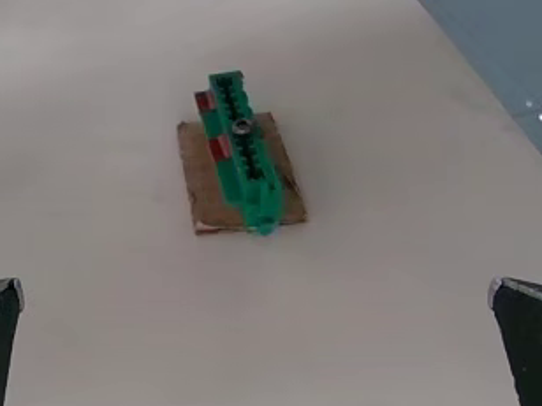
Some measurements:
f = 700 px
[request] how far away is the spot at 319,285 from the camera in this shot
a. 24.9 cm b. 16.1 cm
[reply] b.
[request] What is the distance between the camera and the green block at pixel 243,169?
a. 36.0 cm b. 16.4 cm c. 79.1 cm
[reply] b.
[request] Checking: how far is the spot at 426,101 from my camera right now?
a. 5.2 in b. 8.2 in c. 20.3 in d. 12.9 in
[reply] b.
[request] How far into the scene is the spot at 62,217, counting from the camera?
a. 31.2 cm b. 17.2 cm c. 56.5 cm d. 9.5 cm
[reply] b.
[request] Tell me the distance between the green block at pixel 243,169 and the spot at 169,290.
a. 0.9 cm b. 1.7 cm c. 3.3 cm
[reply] c.
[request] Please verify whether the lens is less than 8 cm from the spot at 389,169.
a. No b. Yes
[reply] a.
